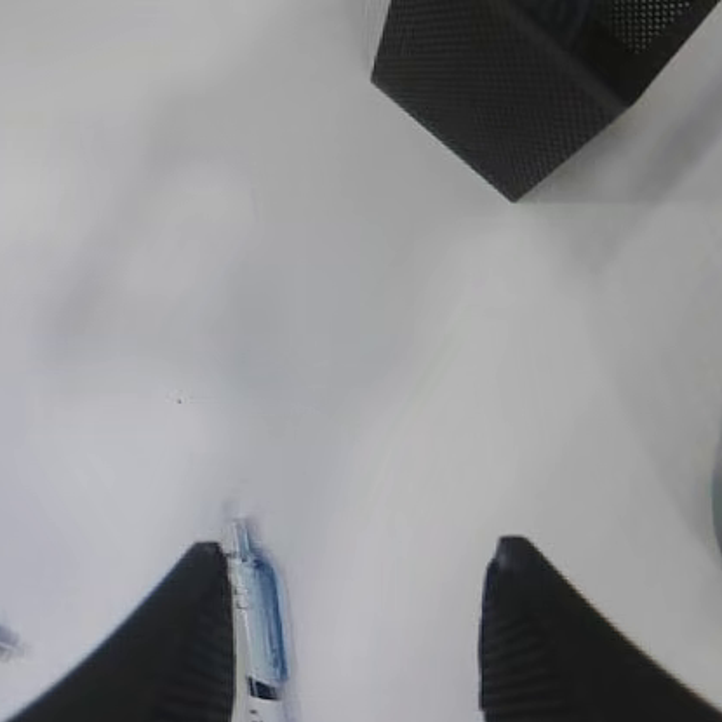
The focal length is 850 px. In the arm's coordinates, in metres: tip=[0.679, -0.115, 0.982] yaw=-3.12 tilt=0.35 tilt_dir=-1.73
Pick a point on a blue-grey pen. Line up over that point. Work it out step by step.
Blue-grey pen: pixel (261, 670)
Where the gripper would land: (310, 410)
Error right in the picture ≈ -0.019 m
Error up in the picture ≈ -0.093 m
Picture right, in the arm's axes = (cos(yaw), sin(yaw)) = (cos(-3.12), sin(-3.12)) = (-1.000, -0.022)
Picture up, in the arm's axes = (-sin(yaw), cos(yaw)) = (0.022, -1.000)
Move = error right × picture right + error up × picture up = -0.019 × (-1.000, -0.022) + (-0.093) × (0.022, -1.000) = (0.017, 0.093) m
Goal = tip + move = (0.679, -0.115) + (0.017, 0.093) = (0.696, -0.022) m
Distance to move = √(0.017² + 0.093²) = 0.095 m
Lined up already (within 0.02 m)? 0.095 ≥ 0.02, so no
